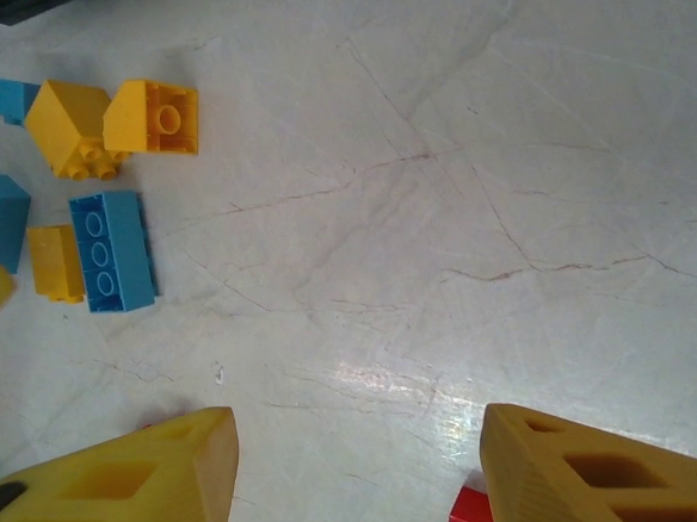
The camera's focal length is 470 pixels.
- When the red lego at pixel 470,519 is pulled away from the yellow lego at pixel 149,117, which side of the red lego at pixel 470,519 goes first, right or left? Answer in JSON.
- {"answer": "right"}
- If motion from the red lego at pixel 470,519's position to the yellow lego at pixel 149,117's position continued one more equal step, would it end up to the right or left of the yellow lego at pixel 149,117? Answer in JSON.
- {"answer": "left"}
- If the photo is cropped starting at the lower edge, would the red lego at pixel 470,519 be removed before the yellow brick at pixel 65,117? Answer in JSON.
- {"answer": "yes"}
- If objects were handed over in order from the top of the image to the bottom, which of the yellow brick at pixel 65,117 or the red lego at pixel 470,519 would be handed over last? Answer in JSON.
- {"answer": "the red lego"}
